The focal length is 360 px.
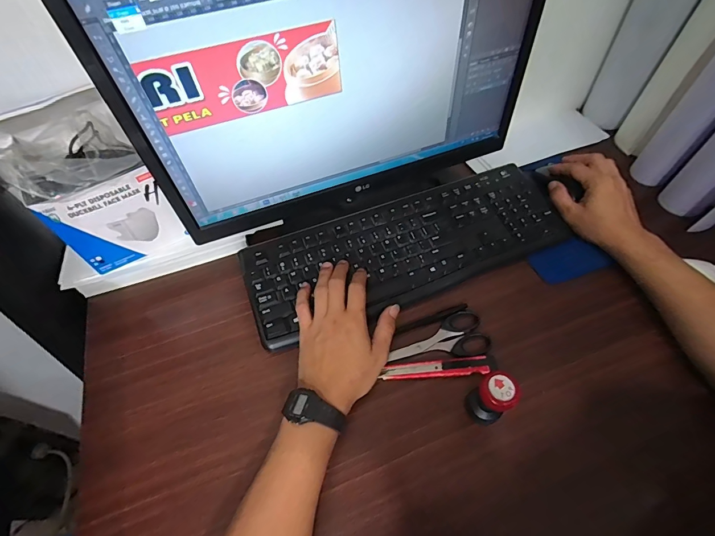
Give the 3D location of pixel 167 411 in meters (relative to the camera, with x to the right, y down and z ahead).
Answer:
(-0.212, 0.159, 0.398)

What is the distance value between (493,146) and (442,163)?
94 millimetres

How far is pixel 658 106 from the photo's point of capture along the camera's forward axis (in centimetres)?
53.8

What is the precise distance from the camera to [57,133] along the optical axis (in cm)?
38.7

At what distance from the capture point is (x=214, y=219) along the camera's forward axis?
1.388ft

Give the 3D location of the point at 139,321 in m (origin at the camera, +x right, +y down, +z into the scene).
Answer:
(-0.283, 0.070, 0.467)

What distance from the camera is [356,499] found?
350 mm

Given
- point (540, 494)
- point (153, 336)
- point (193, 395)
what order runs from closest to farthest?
point (540, 494), point (193, 395), point (153, 336)

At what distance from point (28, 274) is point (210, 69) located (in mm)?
362

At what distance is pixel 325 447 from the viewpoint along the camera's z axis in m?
0.339

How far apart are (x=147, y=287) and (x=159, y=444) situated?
214 mm

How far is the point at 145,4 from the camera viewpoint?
26.2 centimetres

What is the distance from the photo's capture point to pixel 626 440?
0.377 m

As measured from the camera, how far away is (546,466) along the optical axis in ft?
1.209

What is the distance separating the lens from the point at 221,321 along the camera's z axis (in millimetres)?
465

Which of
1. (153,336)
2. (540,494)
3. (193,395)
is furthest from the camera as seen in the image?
(153,336)

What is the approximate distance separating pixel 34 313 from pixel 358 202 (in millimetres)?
459

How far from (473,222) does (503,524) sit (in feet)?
1.163

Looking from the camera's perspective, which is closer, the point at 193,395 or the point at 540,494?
the point at 540,494

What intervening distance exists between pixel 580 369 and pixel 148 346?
1.708ft

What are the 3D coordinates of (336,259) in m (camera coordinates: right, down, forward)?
(-0.028, -0.012, 0.478)

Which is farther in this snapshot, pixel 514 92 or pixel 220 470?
pixel 514 92

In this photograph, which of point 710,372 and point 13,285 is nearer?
point 710,372
